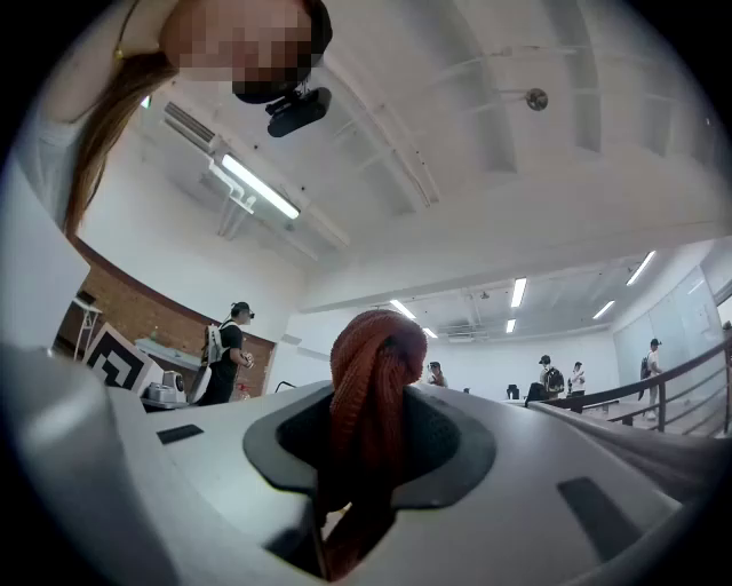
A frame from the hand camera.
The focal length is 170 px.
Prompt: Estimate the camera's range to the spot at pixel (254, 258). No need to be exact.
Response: 3.2 m.

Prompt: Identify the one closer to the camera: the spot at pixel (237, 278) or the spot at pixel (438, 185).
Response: The spot at pixel (438, 185).

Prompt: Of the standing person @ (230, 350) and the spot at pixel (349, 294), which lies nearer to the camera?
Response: The standing person @ (230, 350).

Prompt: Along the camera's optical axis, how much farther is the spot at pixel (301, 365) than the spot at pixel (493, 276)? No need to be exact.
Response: 2.1 m.

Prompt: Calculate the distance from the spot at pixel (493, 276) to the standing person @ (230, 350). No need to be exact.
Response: 2.7 m.

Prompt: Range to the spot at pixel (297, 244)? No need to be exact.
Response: 3.4 m.

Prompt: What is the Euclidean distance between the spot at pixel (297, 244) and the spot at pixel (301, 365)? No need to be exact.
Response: 2.7 m.

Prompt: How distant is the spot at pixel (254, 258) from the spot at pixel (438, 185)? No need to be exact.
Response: 3.6 m.

